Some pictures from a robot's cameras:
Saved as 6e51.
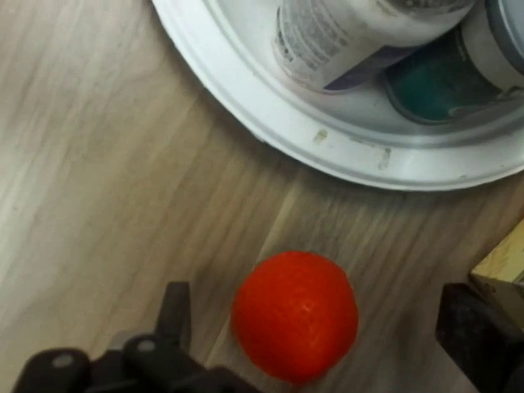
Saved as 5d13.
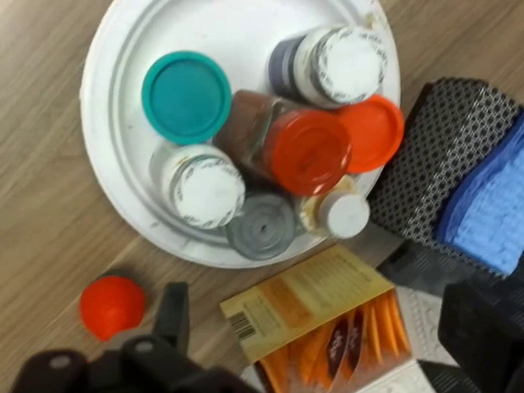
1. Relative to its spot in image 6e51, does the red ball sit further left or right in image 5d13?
left
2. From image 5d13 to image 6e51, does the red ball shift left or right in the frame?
right
